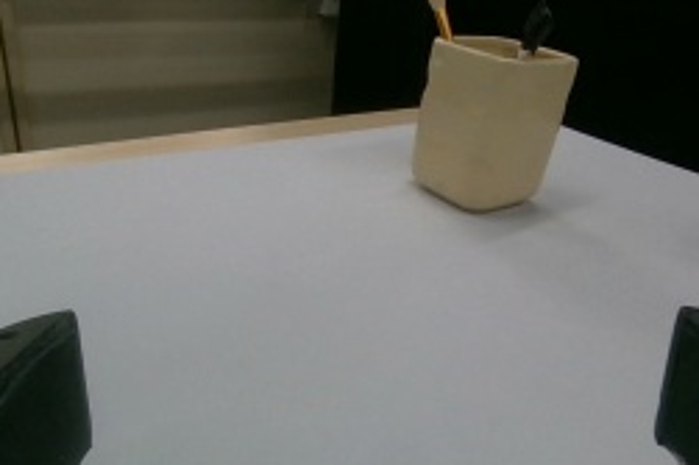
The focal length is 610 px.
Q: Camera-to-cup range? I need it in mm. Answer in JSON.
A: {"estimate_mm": 406}
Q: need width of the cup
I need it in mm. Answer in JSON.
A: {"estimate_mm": 101}
